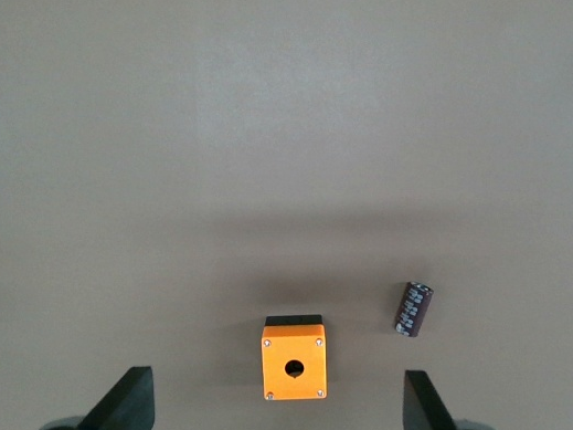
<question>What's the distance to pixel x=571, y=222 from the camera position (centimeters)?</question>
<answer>50.3 centimeters</answer>
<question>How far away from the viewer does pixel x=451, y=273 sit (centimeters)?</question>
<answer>51.9 centimeters</answer>
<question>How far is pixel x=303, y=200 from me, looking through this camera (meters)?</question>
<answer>0.510 meters</answer>
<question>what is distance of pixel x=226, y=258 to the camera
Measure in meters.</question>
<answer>0.525 meters</answer>
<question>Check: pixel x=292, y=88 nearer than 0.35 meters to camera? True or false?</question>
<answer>false</answer>
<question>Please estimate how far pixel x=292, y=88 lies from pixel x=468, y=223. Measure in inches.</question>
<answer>10.4 inches</answer>
